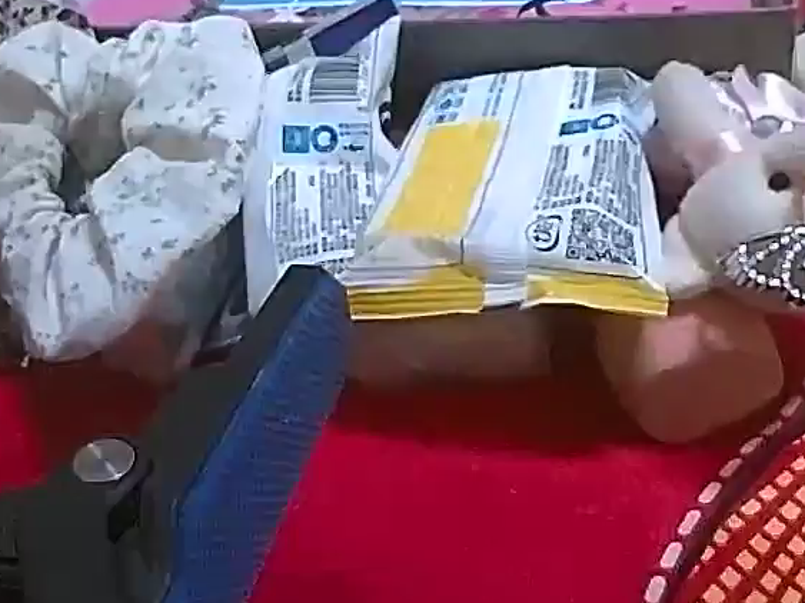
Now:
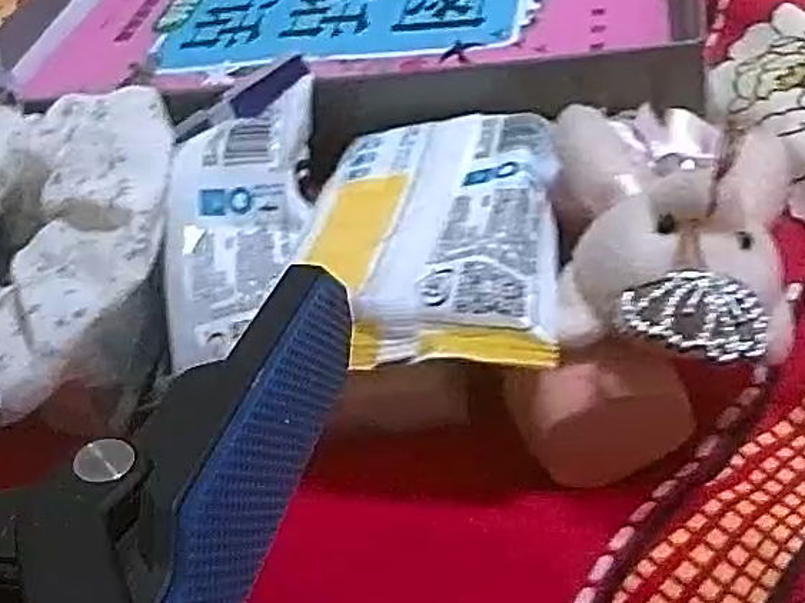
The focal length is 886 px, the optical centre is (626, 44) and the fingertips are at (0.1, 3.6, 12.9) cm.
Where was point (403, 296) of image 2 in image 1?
[513, 239]
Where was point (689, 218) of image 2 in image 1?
[803, 175]
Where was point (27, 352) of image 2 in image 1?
[107, 282]
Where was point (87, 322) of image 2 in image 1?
[177, 253]
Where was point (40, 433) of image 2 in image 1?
[101, 374]
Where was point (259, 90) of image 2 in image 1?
[343, 29]
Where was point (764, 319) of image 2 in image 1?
out of view
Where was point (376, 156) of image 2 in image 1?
[463, 102]
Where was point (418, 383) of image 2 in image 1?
[511, 332]
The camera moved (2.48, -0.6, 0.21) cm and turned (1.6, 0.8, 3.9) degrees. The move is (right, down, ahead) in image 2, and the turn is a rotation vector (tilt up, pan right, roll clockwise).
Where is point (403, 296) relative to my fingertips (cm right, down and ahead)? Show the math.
In image 1: (513, 239)
Lens distortion: too large to triangulate
Depth ~ 18.7 cm
Right of the camera ~ -4.9 cm
Down from the camera ~ 5.6 cm
Offset = (right, down, depth) - fingertips = (-4.9, 5.6, 18.7) - (0.1, 3.6, 12.9) = (-5.0, 2.0, 5.8) cm
Between the fingers? no
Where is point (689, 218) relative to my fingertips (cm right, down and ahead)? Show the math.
In image 1: (803, 175)
Lens distortion: small
Corrected for the turn = (803, 175) rotated by (-1.6, -0.8, -3.9) degrees = (800, 188)
Disparity in x = 800 - 689 = 111 px
Pixels from centre = 800 - 626 = 174 px
Depth = (focal length * move right - pixels from centre * move ahead) / disparity = (886 * 2.48 - 174 * 0.21) / 111 = (2197.28 - 36.54) / 111 = 2160.74 / 111 = 19.5 cm
Right of the camera = (x - centre x) * depth / focal length = (689 - 626) * 19.5 / 886 = 1.4 cm
Down from the camera = (y - centre y) * depth / focal length = (218 - 44) * 19.5 / 886 = 3.8 cm
Offset = (right, down, depth) - fingertips = (1.4, 3.8, 19.5) - (0.1, 3.6, 12.9) = (1.3, 0.2, 6.6) cm
Between the fingers? no
